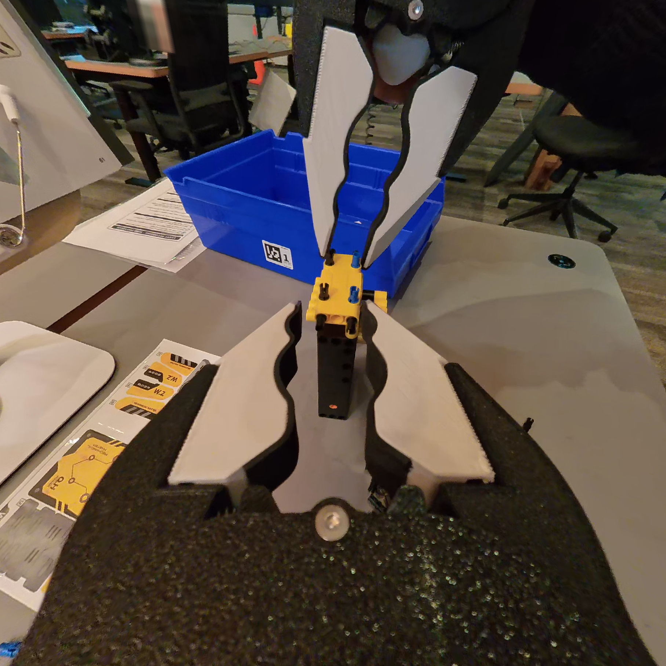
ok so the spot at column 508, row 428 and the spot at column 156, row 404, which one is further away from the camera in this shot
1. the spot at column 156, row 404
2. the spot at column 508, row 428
1
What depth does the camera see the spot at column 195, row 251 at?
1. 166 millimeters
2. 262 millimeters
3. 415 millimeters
3
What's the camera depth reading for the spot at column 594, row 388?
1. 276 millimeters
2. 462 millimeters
1
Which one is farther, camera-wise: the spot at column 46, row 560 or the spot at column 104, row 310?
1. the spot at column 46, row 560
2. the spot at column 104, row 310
2
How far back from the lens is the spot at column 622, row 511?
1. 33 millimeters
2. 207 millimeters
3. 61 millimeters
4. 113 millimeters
2
